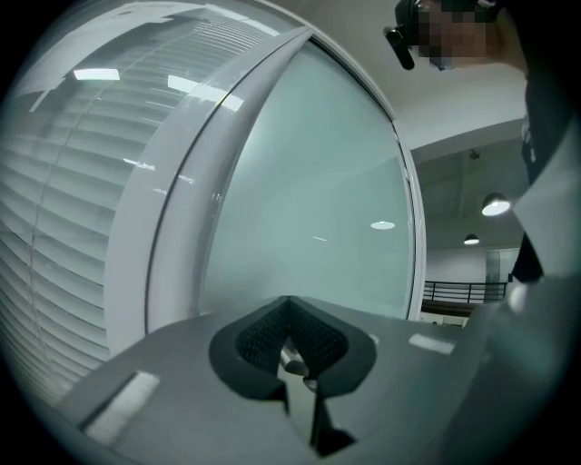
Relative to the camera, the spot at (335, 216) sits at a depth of 240 millimeters.
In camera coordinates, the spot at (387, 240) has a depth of 364 millimeters.
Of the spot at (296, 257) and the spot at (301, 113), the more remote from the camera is the spot at (301, 113).
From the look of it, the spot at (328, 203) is 233 millimeters from the camera.
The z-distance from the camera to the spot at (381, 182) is 391 millimeters.
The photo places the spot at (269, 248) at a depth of 168 millimeters.
